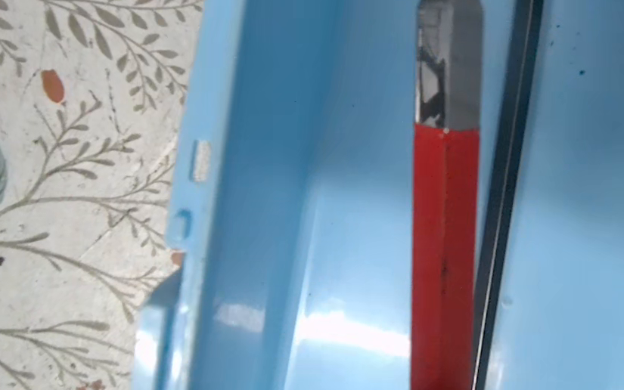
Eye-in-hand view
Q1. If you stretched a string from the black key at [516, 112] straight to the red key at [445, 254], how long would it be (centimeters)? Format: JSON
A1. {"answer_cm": 8.1}

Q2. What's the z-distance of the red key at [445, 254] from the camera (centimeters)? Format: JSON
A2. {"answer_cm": 8.0}

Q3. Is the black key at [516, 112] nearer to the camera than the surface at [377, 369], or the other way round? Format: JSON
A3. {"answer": "black key at [516, 112]"}

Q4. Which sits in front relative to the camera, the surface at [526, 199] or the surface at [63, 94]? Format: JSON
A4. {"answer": "surface at [526, 199]"}

